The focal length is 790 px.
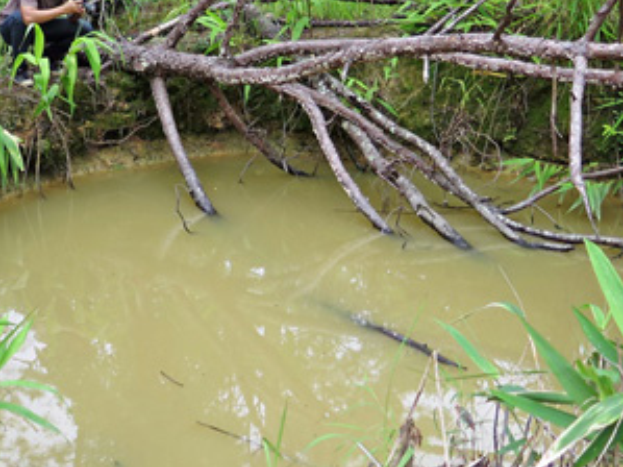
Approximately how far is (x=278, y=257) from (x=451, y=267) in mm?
739

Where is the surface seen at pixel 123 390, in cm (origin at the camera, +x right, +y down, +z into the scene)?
(-58, 49, 242)

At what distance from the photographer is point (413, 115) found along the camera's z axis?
4.80 m

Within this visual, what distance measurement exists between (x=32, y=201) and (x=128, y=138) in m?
0.81

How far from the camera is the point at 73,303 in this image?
2.99 meters

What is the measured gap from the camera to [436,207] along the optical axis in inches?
161

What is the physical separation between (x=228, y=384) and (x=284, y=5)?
3.05 meters

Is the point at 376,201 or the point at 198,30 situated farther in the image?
the point at 198,30

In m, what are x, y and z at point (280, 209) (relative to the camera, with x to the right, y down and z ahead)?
(-0.17, -0.13, 4.09)

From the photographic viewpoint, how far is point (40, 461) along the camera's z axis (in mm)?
2063

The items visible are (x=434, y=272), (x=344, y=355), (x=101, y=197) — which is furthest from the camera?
(x=101, y=197)

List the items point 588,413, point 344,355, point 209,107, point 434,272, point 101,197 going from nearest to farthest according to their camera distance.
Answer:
point 588,413
point 344,355
point 434,272
point 101,197
point 209,107

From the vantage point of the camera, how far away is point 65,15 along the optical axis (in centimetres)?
438

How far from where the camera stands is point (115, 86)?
4.60 metres

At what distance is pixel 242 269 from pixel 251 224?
1.78ft

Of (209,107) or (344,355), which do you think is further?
(209,107)

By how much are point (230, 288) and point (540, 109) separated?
89.9 inches

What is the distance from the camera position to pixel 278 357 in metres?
2.73

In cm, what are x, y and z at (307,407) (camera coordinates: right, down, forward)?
(-2, 53, 246)

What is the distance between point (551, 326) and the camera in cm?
296

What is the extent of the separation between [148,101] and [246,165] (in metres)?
0.84

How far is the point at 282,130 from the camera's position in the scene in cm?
491

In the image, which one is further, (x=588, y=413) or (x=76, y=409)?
(x=76, y=409)
